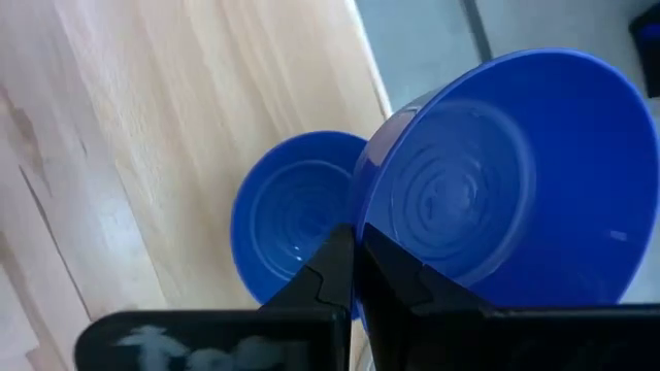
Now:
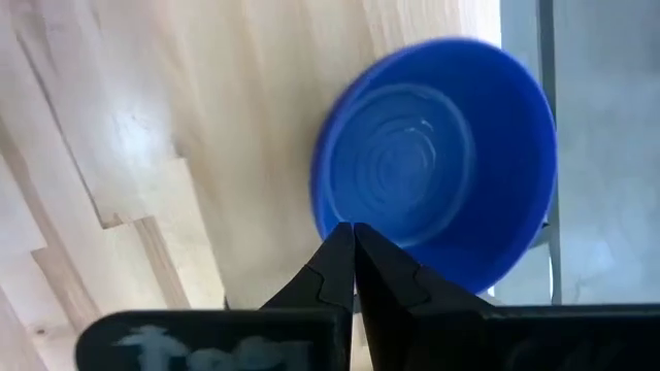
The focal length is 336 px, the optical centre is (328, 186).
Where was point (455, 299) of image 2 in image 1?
on the gripper
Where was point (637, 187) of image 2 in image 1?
hidden
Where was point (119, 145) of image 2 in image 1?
[103, 246]
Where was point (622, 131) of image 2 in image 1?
hidden
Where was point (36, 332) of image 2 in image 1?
out of view
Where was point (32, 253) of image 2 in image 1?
[27, 354]
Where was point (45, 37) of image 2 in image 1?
[43, 169]
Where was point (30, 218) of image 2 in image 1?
[25, 322]
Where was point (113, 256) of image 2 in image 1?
hidden
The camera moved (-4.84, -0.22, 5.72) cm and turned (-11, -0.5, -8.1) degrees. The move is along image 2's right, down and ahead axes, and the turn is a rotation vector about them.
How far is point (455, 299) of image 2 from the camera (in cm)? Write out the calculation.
Match in image 1: it moves with the camera, so can't triangulate
Estimated depth ≈ 6.1 cm
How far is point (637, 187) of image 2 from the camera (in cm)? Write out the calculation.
Match in image 1: hidden, so can't triangulate
Estimated depth ≈ 171.6 cm
